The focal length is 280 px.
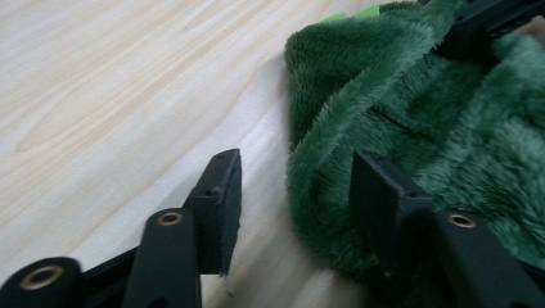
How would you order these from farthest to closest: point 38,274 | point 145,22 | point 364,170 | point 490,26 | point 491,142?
point 145,22 → point 490,26 → point 491,142 → point 364,170 → point 38,274

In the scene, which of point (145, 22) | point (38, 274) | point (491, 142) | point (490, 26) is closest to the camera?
point (38, 274)

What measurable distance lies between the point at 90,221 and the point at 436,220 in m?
0.117

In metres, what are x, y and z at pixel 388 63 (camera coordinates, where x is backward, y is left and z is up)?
(-0.108, -0.045, 0.035)

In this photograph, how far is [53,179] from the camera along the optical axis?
11.3cm

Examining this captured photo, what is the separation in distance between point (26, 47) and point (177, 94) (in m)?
0.083

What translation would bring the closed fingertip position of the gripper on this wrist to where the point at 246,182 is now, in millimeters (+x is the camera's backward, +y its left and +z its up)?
(-8, 21, -5)

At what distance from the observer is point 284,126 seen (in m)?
0.137

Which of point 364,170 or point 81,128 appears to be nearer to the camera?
point 364,170

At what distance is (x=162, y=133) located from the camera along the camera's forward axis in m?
0.128

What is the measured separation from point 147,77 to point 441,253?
14.4 centimetres

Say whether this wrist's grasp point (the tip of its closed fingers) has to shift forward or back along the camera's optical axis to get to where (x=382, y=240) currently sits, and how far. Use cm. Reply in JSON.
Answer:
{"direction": "back", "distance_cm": 3.7}

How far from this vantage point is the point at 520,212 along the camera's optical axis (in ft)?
0.288

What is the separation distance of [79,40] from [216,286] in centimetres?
14.7

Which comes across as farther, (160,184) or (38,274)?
(160,184)

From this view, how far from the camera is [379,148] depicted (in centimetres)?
11.5

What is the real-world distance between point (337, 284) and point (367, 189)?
4.4cm

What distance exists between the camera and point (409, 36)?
0.110 m

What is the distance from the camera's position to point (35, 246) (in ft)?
0.333

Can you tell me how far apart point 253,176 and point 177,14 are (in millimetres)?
115

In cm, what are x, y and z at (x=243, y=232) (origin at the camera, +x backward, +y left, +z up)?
(-11.1, 1.2, -3.1)

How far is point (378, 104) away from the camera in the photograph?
0.117 meters

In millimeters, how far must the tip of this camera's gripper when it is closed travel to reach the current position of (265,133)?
30

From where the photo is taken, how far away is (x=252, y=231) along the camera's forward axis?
0.367 feet

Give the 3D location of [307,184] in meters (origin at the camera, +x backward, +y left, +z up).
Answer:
(-0.098, -0.012, -0.010)

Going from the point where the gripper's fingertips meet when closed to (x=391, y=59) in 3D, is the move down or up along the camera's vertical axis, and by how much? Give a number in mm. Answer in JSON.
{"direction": "up", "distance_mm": 45}

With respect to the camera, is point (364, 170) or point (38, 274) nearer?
point (38, 274)
